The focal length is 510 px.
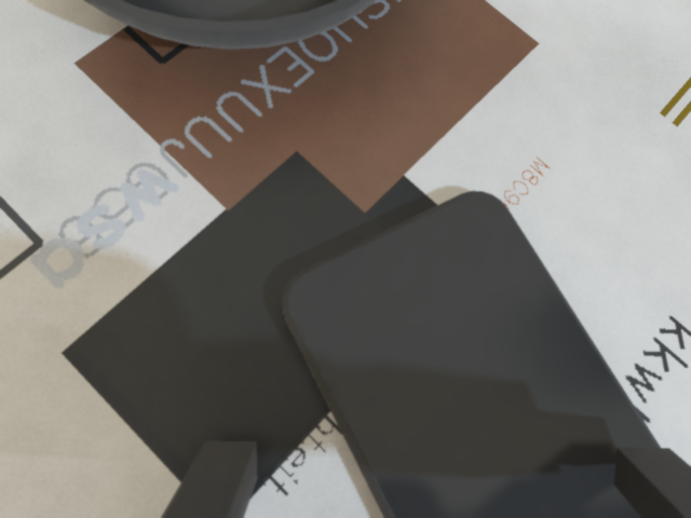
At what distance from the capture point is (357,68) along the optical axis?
6.30 inches

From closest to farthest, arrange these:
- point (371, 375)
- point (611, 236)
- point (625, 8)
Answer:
point (371, 375)
point (611, 236)
point (625, 8)

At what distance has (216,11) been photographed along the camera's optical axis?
157 millimetres

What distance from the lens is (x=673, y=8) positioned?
0.585 ft

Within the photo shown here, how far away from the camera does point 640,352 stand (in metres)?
0.141

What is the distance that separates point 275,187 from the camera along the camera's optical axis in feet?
0.479

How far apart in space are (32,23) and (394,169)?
11.7 centimetres

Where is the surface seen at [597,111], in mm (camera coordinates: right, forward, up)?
(80, 163, 47)

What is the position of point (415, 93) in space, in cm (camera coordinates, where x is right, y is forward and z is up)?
(2.2, 15.9, 5.1)

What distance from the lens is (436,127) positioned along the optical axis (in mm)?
156

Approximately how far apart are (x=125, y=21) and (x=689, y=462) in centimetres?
18.2

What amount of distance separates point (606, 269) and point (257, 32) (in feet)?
0.376

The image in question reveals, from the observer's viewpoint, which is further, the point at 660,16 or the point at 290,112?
the point at 660,16

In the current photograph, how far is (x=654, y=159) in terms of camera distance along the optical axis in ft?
0.525

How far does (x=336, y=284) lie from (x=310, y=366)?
0.84 inches

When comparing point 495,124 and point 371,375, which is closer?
point 371,375

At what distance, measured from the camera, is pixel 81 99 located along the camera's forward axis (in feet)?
0.488

